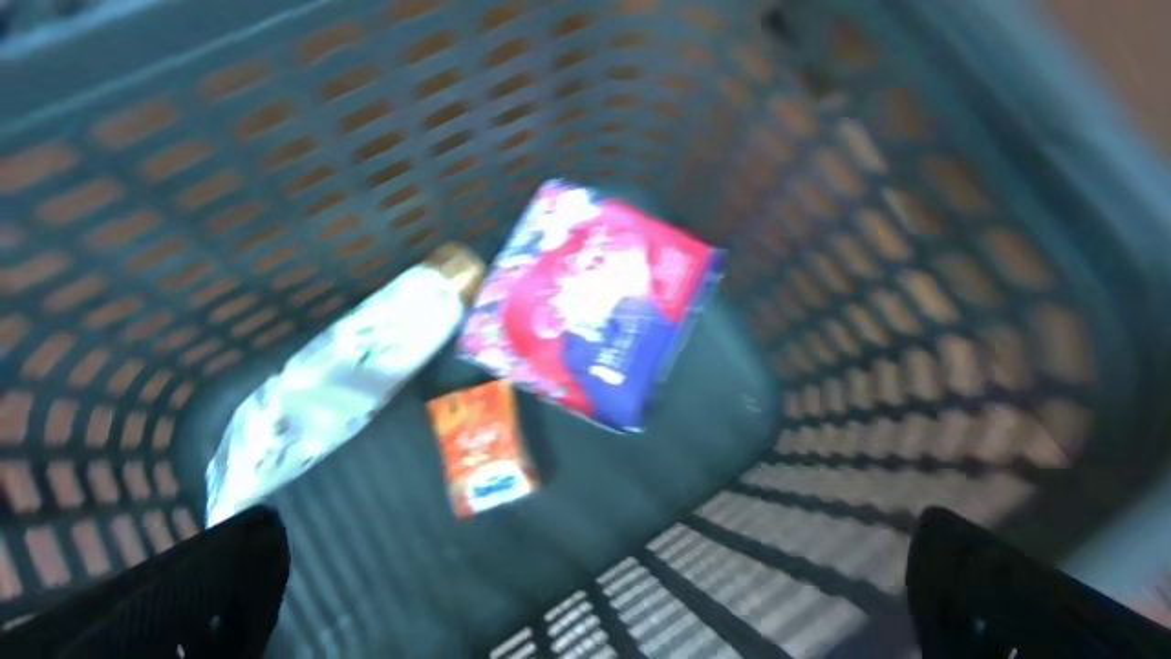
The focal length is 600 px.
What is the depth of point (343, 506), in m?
0.373
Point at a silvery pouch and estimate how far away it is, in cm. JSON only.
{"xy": [332, 374], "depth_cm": 34.4}
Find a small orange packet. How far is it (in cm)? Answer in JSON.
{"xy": [480, 445], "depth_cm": 35.9}
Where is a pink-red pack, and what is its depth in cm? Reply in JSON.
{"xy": [586, 302], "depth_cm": 35.3}
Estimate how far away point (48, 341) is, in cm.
23.8
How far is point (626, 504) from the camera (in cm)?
38.6
